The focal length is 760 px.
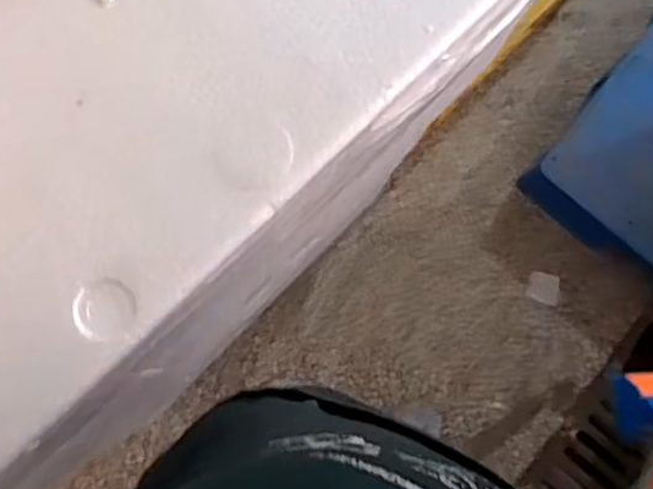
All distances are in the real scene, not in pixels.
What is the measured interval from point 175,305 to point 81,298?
0.153 feet

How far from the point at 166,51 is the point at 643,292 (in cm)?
132.2

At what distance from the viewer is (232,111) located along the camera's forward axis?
15.82 inches

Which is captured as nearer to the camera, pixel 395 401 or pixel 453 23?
pixel 453 23

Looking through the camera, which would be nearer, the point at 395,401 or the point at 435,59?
the point at 435,59

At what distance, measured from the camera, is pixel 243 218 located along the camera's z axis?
397 mm

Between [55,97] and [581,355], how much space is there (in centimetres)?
119.8

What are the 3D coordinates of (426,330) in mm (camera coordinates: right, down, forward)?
(185, 159, 1407)

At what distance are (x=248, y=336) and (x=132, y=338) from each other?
3.256 feet

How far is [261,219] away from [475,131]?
111.6 cm

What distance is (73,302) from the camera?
1.258 ft

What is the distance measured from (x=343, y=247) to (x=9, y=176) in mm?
1035

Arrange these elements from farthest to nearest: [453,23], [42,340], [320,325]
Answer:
[320,325] > [453,23] > [42,340]

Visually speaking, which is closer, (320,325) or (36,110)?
(36,110)

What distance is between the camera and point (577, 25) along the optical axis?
1486 mm

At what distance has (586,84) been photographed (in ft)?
4.748

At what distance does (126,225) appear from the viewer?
0.391m

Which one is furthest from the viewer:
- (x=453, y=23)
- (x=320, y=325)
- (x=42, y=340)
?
(x=320, y=325)

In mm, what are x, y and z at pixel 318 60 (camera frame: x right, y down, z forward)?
(-4, -101, 410)

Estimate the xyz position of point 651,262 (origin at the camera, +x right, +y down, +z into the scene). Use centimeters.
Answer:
(59.6, 3.2, 138.2)

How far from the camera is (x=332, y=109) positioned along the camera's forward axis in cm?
40.7

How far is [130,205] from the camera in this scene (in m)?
0.393

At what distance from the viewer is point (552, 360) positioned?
1392 millimetres
